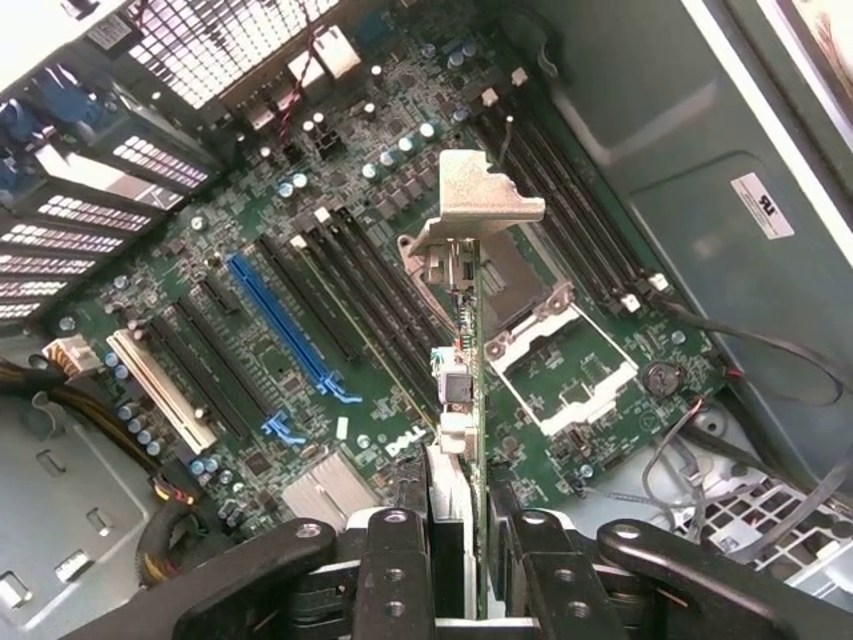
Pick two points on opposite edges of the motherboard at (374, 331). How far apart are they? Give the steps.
Real size ≈ 30.5 cm
Endpoints: (190, 471), (592, 166)
Apparent size = √((592 - 190)² + (471 - 166)²) = 505 px
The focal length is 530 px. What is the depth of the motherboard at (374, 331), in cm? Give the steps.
Distance from the camera = focal length × real size / apparent size = 530 × 30.5 / 505 = 32.0 cm
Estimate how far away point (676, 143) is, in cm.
23.7
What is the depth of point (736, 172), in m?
0.214
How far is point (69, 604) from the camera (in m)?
0.223
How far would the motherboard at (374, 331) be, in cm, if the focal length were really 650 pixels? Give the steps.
Distance from the camera = focal length × real size / apparent size = 650 × 30.5 / 505 = 39.3 cm
